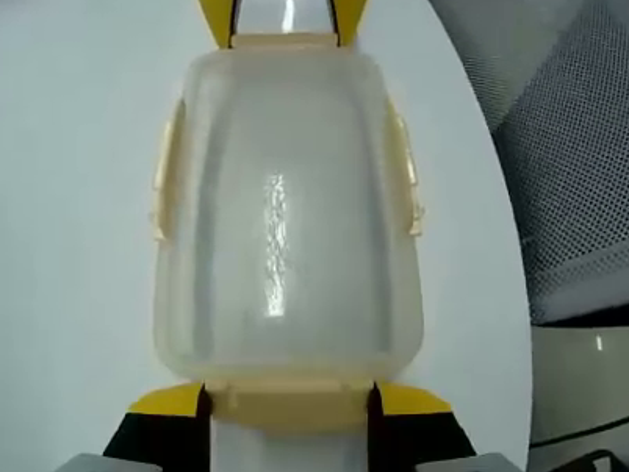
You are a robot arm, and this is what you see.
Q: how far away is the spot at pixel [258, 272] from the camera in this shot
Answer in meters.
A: Approximately 0.140 meters.
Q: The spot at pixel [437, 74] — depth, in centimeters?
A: The camera is 24.7 centimeters from the spot at pixel [437, 74].
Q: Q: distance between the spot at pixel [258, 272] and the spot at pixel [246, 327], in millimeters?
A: That's roughly 24 millimeters.
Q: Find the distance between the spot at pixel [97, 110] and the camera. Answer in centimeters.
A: Roughly 21.9 centimeters.
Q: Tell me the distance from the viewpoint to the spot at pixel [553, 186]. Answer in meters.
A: The spot at pixel [553, 186] sits about 0.202 meters away.
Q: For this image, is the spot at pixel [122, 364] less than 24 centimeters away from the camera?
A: Yes.
